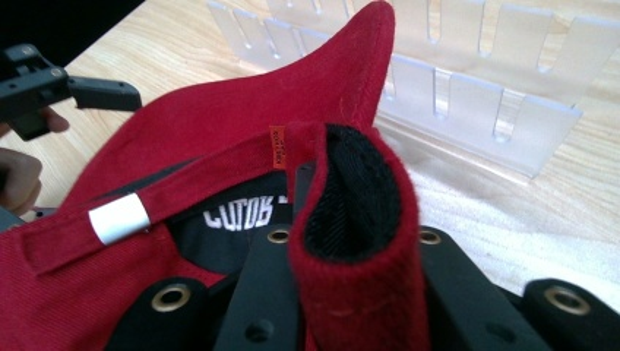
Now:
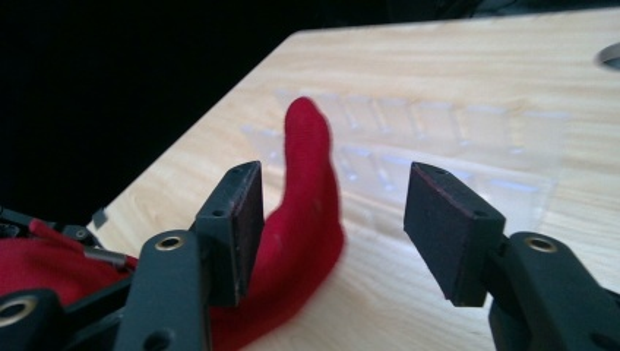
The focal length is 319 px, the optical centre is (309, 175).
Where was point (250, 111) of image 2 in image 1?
out of view
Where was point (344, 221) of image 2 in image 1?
hidden
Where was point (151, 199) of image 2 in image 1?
hidden
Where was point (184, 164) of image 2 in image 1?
[133, 49]
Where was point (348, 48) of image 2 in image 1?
out of view
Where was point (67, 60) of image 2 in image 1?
out of view
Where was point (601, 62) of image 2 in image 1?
out of view
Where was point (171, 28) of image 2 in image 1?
out of view
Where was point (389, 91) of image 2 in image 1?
out of view
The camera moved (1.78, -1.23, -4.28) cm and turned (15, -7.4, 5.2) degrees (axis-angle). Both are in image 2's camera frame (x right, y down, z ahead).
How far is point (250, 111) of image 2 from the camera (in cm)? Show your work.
In image 1: out of view, so can't triangulate
Depth ≈ 52.7 cm
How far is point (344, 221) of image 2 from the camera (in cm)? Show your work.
In image 1: hidden, so can't triangulate
Depth ≈ 30.3 cm
